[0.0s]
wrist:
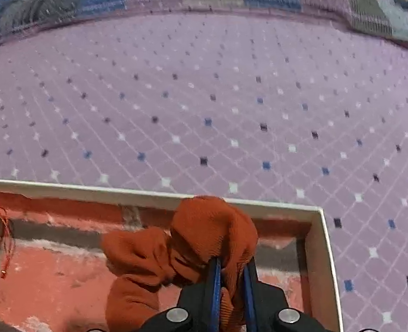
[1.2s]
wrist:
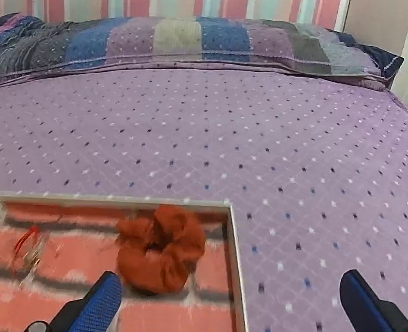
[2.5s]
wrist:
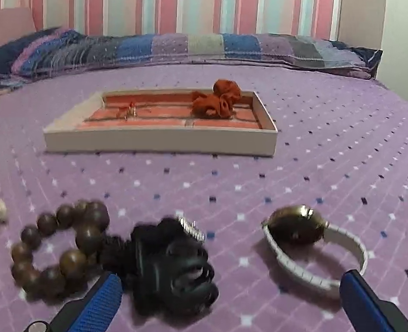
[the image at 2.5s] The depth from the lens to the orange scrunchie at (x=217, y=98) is 467 mm.
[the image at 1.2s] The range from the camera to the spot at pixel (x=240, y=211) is 342 mm.
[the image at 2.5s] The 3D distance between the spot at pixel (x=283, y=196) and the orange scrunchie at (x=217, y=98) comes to 263 mm.
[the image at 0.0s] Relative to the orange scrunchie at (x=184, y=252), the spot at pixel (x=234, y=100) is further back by 177 mm.
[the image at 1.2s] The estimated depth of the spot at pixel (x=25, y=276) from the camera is 236 mm.
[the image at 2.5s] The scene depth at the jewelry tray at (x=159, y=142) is 343 mm.
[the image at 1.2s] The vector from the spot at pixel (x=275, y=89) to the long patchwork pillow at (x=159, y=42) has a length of 424 mm.
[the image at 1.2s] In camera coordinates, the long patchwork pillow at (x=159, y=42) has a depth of 841 mm.
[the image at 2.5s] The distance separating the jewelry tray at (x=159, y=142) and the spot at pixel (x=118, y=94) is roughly 279 mm.
